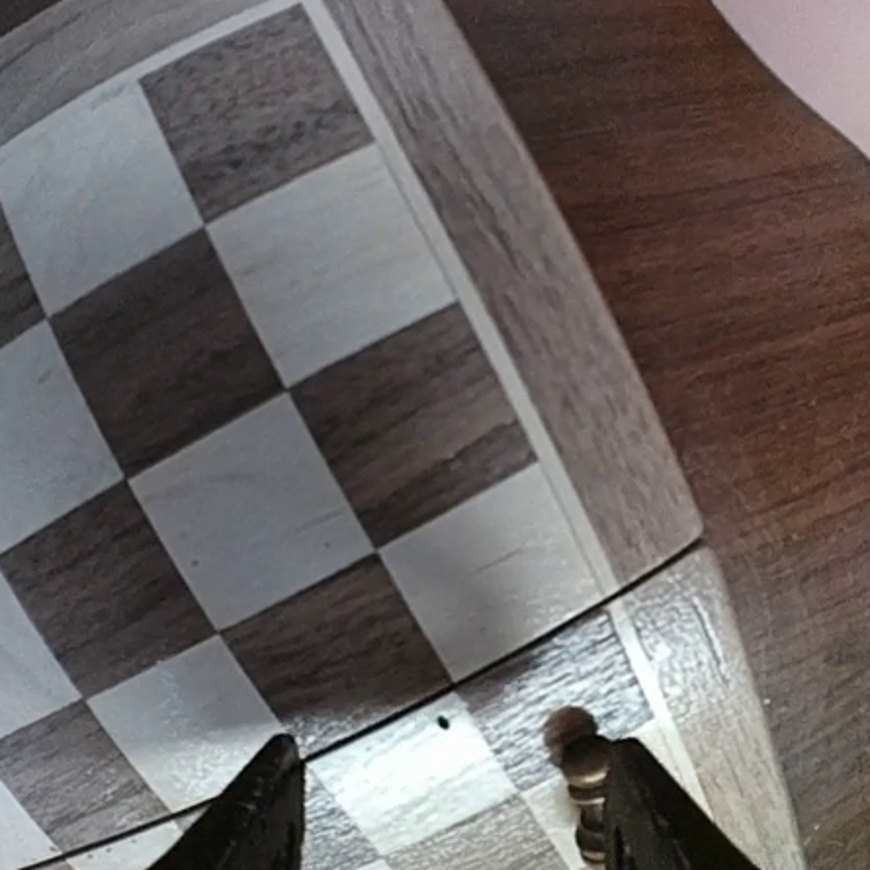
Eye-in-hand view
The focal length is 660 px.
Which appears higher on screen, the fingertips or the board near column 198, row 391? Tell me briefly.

In the picture, the board near column 198, row 391 appears higher than the fingertips.

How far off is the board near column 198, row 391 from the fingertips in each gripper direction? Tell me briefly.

4.1 cm left, 5.1 cm up and 2.9 cm forward.

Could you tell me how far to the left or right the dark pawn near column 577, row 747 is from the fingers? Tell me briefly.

Should be 2.3 cm right.

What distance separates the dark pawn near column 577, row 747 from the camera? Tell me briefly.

11.5 cm.

